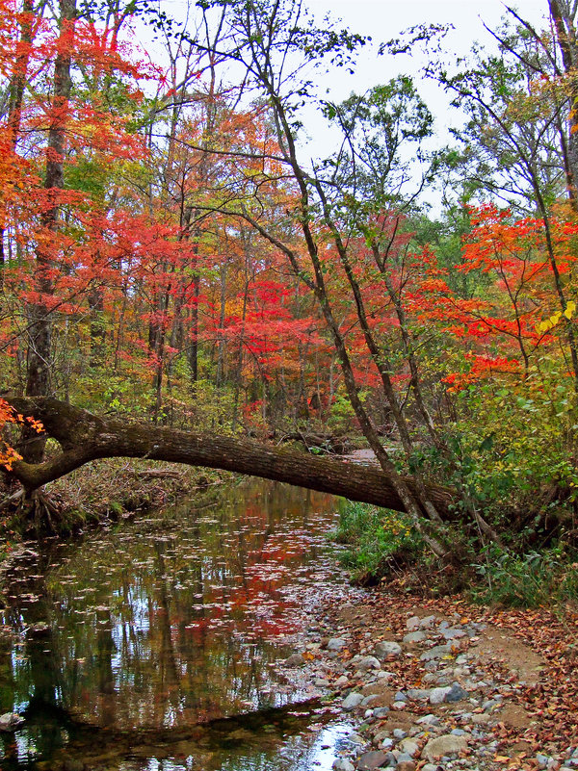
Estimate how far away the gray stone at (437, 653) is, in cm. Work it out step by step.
Opposite edges: (419, 657), (451, 649)
Real size ≈ 28.7 cm
Apparent size = √((451 − 419)² + (657 − 649)²) = 33 px
Focal length ≈ 640 px
Distance = focal length × real size / apparent size = 640 × 28.7 / 33 = 556.6 cm
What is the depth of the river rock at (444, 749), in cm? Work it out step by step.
Opposite edges: (421, 755), (467, 739)
Real size ≈ 30.1 cm
Apparent size = √((467 − 421)² + (755 − 739)²) = 49 px
Distance = focal length × real size / apparent size = 640 × 30.1 / 49 = 393.1 cm
